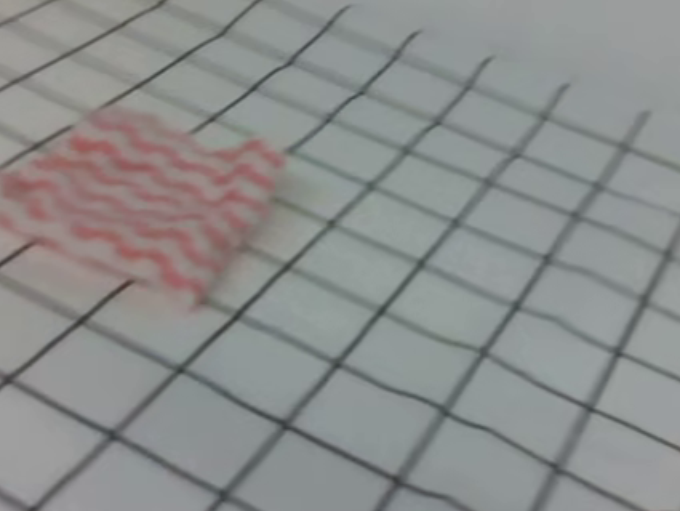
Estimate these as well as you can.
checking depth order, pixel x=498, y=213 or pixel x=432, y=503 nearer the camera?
pixel x=432, y=503

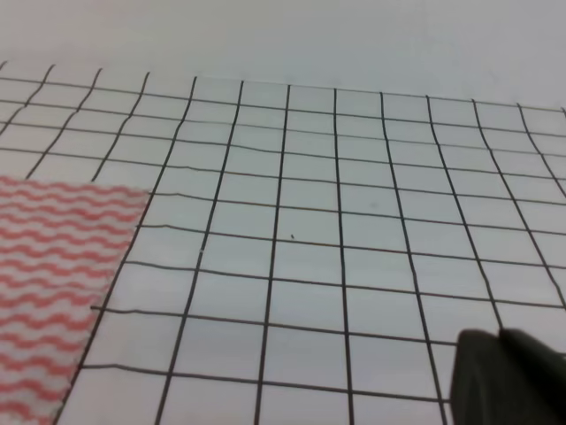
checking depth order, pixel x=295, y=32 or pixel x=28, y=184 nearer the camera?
pixel x=28, y=184

